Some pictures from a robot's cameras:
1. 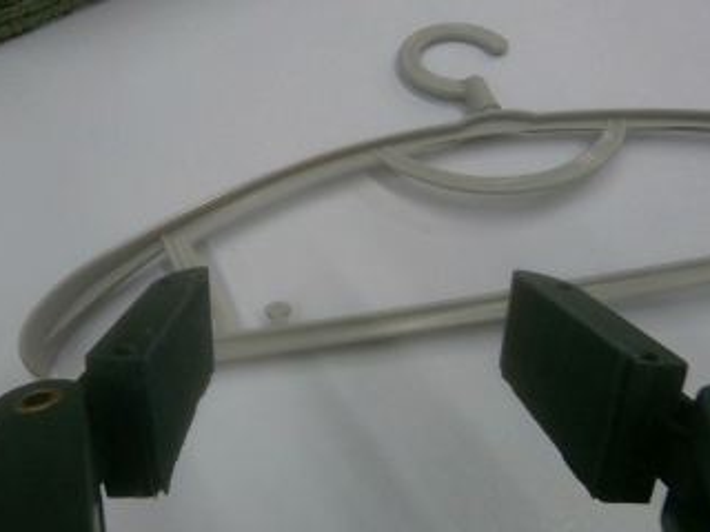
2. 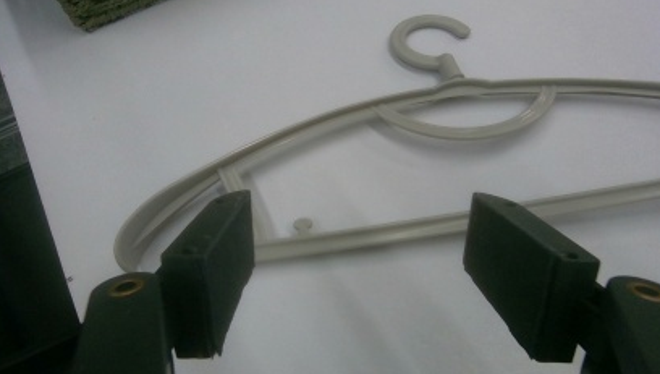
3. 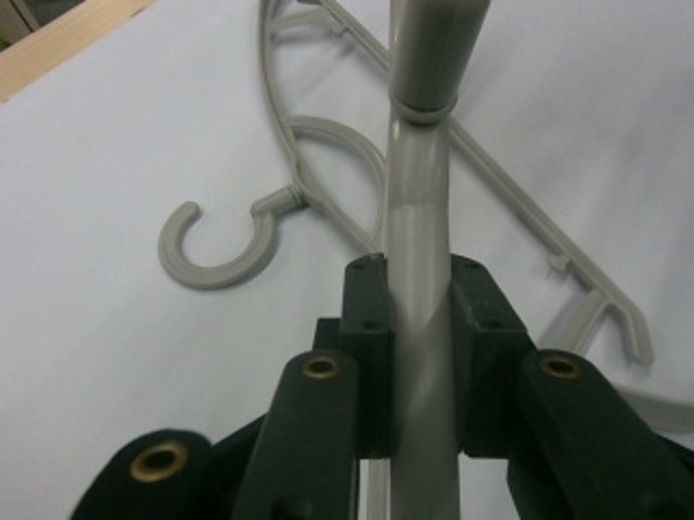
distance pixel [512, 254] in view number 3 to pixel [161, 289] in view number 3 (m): 0.187
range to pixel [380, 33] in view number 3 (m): 0.353
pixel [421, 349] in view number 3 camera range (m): 0.088
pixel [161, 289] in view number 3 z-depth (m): 0.254
